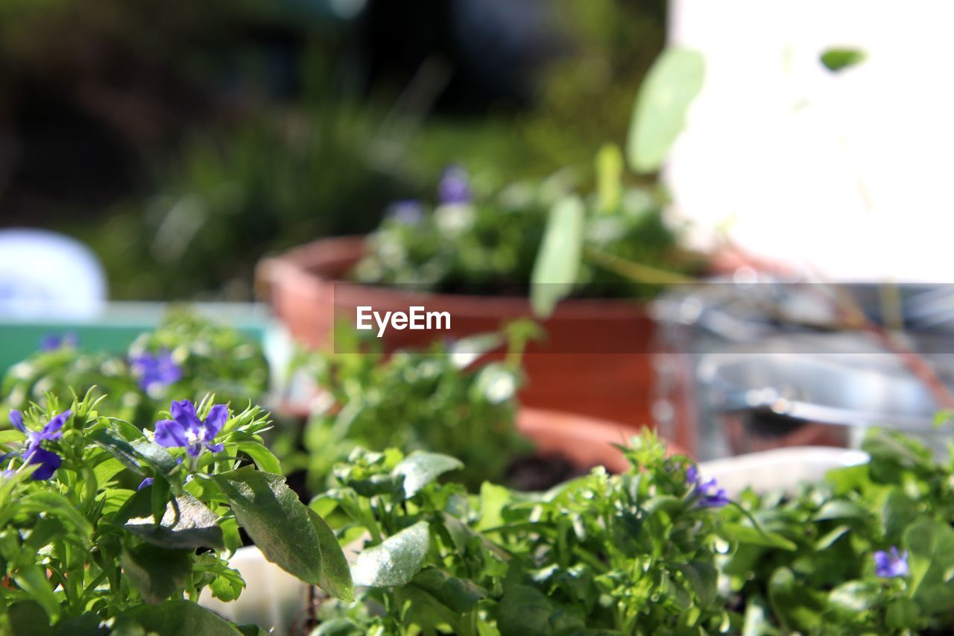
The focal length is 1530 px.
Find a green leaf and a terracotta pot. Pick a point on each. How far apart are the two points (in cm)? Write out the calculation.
Green leaf: at (663, 106), depth ≈ 98.7 cm
Terracotta pot: at (554, 366), depth ≈ 106.0 cm
Gap across the image ≈ 18.2 cm
Depth gap = 106.0 − 98.7 = 7.3 cm
Straight-line distance = √(gap across the image² + depth gap²) = √(18.2² + 7.3²) = 19.6 cm
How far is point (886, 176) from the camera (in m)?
1.230
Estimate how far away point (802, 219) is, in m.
1.380
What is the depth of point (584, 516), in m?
0.649
